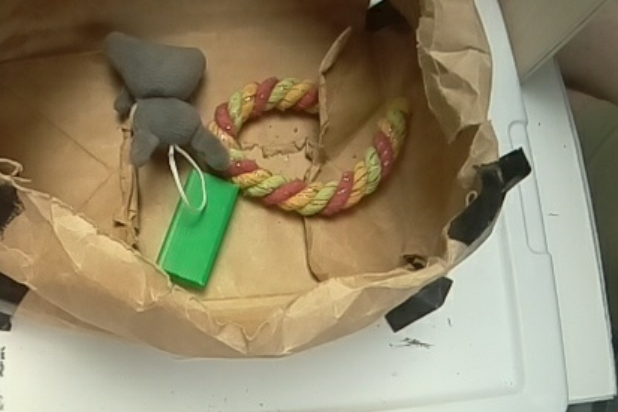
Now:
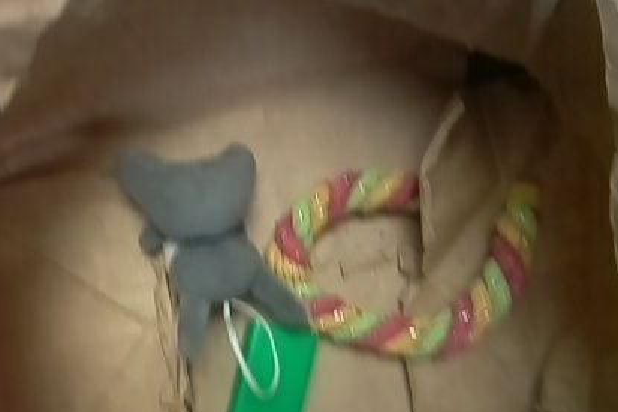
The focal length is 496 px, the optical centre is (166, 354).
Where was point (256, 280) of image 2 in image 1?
[195, 134]
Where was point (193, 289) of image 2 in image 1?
[147, 125]
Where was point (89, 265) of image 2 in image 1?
[74, 124]
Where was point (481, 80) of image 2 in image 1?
[374, 27]
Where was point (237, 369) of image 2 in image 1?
[177, 204]
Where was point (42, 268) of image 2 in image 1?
[38, 122]
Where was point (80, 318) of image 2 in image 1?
[61, 161]
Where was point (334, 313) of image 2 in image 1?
[252, 173]
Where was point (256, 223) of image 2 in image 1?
[203, 109]
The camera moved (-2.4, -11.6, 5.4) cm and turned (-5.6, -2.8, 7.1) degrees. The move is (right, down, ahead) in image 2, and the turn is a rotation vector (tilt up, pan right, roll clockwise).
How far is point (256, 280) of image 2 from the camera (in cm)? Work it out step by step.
In image 1: (195, 134)
Lens distortion: small
With the camera's turn undone = (195, 134) rotated by (5.6, 2.8, -7.1) degrees = (189, 69)
Parallax in y = 69 - 280 = -211 px
Pixels from centre = 69 - 354 = -285 px
Depth = (focal length * move down - pixels from centre * move ahead) / parallax = (496 * (-11.6) - (-285) * 5.4) / (-211) = (-5753.6 - (-1539)) / (-211) = -4214.6 / (-211) = 20.0 cm
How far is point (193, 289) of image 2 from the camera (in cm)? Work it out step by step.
In image 1: (147, 125)
Lens distortion: small
With the camera's turn undone = (147, 125) rotated by (5.6, 2.8, -7.1) degrees = (138, 67)
Parallax in y = 67 - 289 = -222 px
Pixels from centre = 67 - 354 = -287 px
Depth = (focal length * move down - pixels from centre * move ahead) / parallax = (496 * (-11.6) - (-287) * 5.4) / (-222) = (-5753.6 - (-1549.8)) / (-222) = -4203.8 / (-222) = 18.9 cm
